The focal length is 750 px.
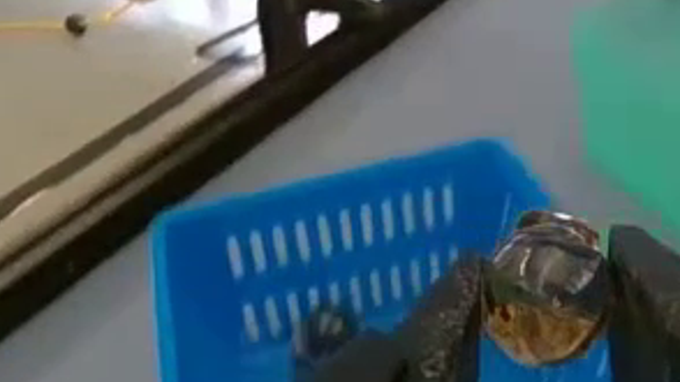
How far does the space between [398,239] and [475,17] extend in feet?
0.759

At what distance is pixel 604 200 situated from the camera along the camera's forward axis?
0.299 m

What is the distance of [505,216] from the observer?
0.782ft

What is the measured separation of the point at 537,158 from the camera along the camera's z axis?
1.070 ft

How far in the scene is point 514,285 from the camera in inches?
3.82

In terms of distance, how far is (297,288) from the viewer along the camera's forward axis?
25.0cm

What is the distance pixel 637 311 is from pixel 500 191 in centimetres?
16.0

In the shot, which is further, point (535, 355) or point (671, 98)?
point (671, 98)

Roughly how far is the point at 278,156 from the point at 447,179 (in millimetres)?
123

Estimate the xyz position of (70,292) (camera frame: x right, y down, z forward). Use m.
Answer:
(-0.097, 0.037, 0.294)

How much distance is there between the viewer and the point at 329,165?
34.0 cm

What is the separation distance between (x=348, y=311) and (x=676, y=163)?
0.131m

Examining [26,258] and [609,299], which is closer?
[609,299]

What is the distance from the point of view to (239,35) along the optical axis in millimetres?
2312

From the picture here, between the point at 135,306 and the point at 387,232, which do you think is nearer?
the point at 387,232

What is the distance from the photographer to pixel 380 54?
1.357ft

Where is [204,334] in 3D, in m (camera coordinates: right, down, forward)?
(-0.039, 0.042, 0.234)
